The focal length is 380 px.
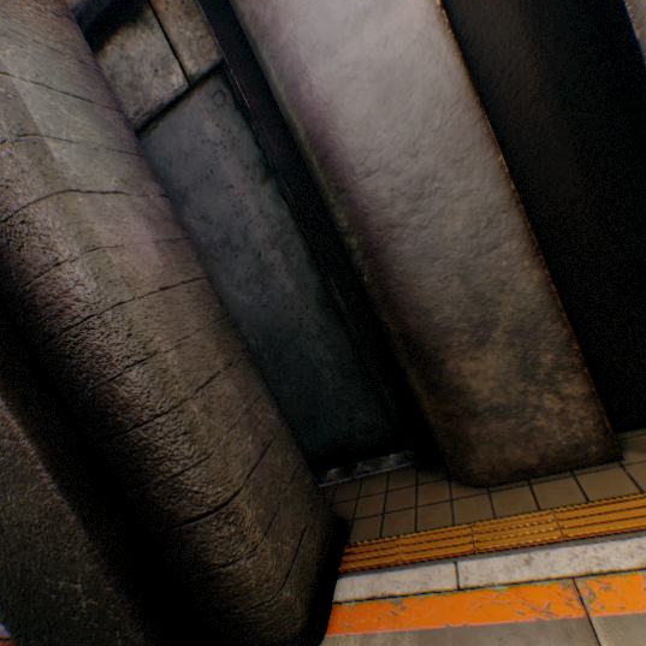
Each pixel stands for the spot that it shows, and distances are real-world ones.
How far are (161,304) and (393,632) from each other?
2.89 m

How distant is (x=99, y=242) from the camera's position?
252 centimetres

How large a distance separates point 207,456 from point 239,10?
3603 millimetres

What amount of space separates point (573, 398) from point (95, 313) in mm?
3706

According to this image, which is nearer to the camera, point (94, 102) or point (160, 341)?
point (160, 341)

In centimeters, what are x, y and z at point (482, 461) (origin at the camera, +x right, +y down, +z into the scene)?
(145, 127, 361)

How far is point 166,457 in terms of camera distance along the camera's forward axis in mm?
2609

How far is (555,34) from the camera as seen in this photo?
3003 mm

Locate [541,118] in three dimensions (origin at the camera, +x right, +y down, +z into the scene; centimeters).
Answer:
(169, -159, 315)

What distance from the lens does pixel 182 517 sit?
269cm

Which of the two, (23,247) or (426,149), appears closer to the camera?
(23,247)

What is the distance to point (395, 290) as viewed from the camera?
134 inches

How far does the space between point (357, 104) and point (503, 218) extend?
1.44 meters

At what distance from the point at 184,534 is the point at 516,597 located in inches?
91.1

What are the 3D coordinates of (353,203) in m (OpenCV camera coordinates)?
(0.24, -1.00, 3.30)

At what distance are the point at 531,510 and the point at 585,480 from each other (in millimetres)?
516

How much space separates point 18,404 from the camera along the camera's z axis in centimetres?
239

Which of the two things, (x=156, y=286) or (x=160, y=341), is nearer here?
(x=160, y=341)

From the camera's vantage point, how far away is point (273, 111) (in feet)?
12.2

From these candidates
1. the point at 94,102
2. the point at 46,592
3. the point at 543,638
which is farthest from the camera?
the point at 94,102

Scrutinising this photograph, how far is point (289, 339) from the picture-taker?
4693mm

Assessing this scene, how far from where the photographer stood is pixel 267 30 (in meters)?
3.12

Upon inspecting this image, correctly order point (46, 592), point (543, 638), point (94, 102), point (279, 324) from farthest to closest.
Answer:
point (279, 324) → point (94, 102) → point (46, 592) → point (543, 638)
